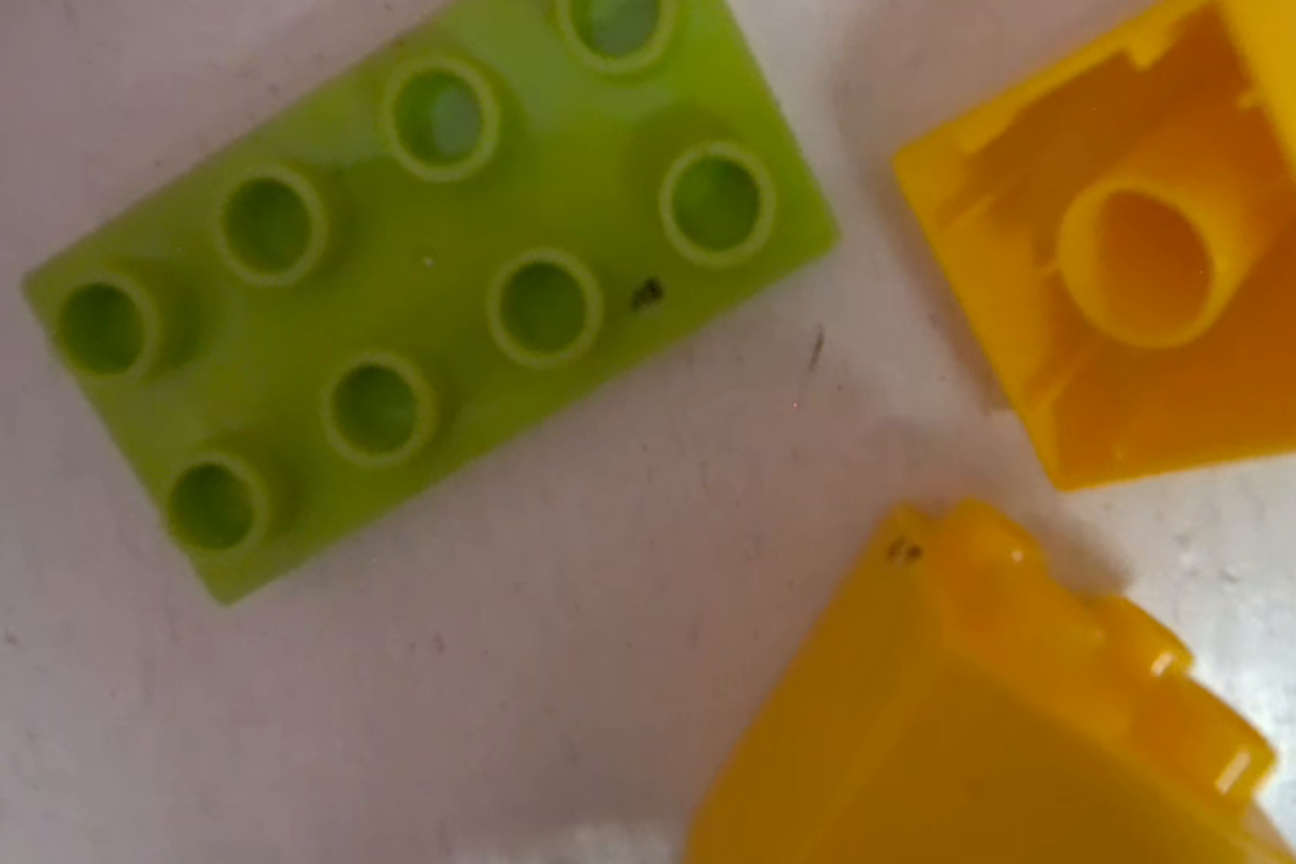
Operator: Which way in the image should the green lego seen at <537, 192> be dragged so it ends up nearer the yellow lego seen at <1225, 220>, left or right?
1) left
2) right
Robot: 2
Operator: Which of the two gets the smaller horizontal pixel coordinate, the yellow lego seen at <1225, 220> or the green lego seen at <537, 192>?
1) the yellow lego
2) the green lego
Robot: 2
